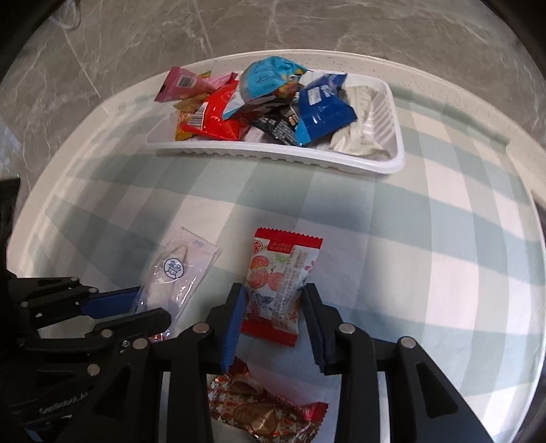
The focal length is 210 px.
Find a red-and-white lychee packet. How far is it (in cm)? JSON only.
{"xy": [283, 259], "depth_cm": 12.5}
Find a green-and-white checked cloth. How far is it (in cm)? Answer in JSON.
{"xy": [431, 251], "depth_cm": 12.5}
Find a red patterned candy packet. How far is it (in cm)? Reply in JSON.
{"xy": [239, 402], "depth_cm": 9.2}
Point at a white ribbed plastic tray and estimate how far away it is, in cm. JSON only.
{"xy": [382, 126], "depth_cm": 16.9}
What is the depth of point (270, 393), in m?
0.091
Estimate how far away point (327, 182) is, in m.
0.165
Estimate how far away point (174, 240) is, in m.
0.163
